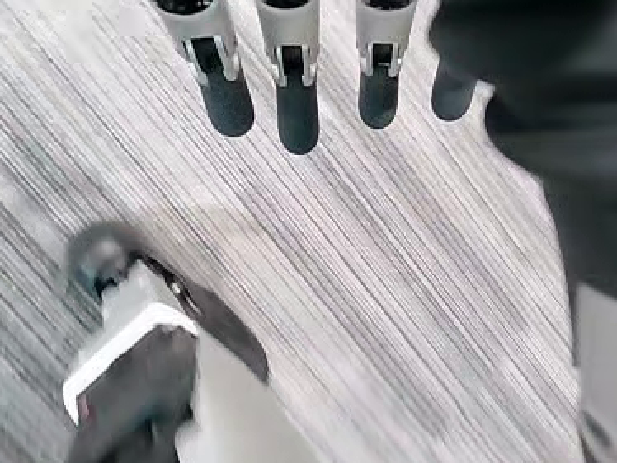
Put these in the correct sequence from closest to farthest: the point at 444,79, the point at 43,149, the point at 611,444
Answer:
the point at 611,444 → the point at 444,79 → the point at 43,149

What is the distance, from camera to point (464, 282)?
0.52 meters

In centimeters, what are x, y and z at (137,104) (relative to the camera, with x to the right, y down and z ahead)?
(-15.1, -11.3, 44.7)

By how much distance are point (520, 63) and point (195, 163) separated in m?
0.43

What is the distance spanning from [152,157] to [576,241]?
430 millimetres

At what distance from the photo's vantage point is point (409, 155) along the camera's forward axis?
51.2 centimetres

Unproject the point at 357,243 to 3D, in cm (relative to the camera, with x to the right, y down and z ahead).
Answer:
(4.9, 1.1, 49.3)

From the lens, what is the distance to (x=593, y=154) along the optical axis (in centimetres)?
5.0

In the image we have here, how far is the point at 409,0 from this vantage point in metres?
0.14

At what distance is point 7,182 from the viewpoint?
0.43 m

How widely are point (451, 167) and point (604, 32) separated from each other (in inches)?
19.71

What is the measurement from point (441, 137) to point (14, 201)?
0.40 meters

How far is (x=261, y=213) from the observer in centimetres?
46.8

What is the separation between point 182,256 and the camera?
450 mm

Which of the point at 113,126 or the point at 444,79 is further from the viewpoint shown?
the point at 113,126

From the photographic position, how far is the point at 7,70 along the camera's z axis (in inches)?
16.79

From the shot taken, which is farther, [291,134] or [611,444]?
[291,134]

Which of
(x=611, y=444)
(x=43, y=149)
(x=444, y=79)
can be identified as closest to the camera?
(x=611, y=444)

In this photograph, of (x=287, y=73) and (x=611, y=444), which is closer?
(x=611, y=444)

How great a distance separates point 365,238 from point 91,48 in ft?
0.99

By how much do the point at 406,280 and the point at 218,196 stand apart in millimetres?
206

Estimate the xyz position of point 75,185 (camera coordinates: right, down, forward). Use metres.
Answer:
(-0.197, -0.040, 0.435)

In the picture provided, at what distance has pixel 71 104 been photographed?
1.431 feet
